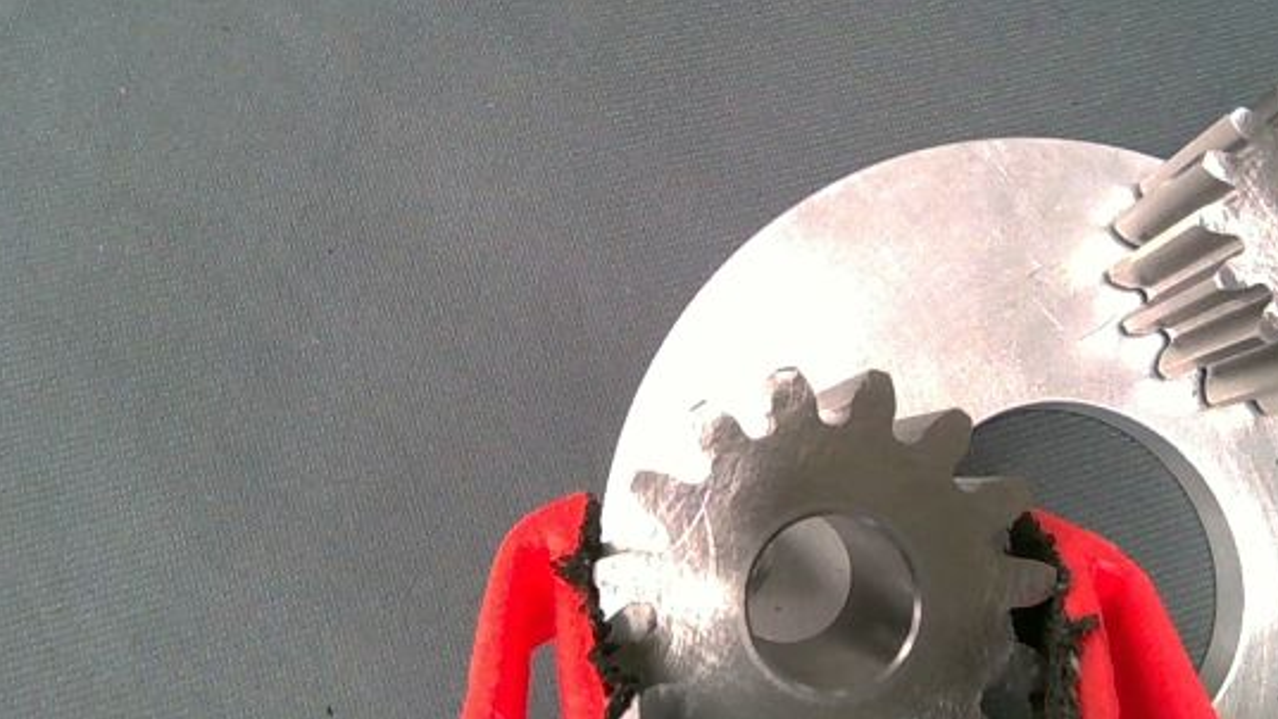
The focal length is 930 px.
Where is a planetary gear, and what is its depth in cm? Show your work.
Pixel: (827, 713)
Opposite edges: (617, 659), (1028, 559)
Size in the image = √((1028 - 617)² + (659 - 559)²) = 423 px
Real size ≈ 3.8 cm
Distance from the camera = focal length · real size / size in the image = 930 · 3.8 / 423 = 8.4 cm
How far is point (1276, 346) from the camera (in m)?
0.120
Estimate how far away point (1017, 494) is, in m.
0.085
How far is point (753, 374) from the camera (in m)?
0.125
